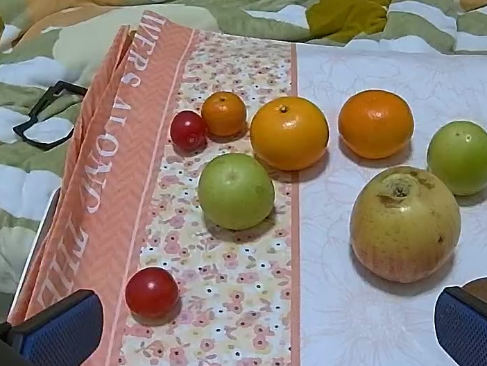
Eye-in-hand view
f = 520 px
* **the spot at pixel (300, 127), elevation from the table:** 3.8 centimeters
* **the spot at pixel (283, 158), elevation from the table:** 2.1 centimeters
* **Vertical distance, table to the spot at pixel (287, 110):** 4.5 centimeters
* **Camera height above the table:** 28.8 centimeters
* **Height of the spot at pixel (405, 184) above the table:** 5.5 centimeters
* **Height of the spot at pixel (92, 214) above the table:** 0.0 centimeters
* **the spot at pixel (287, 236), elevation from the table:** 0.0 centimeters
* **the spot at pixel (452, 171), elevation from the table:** 2.8 centimeters
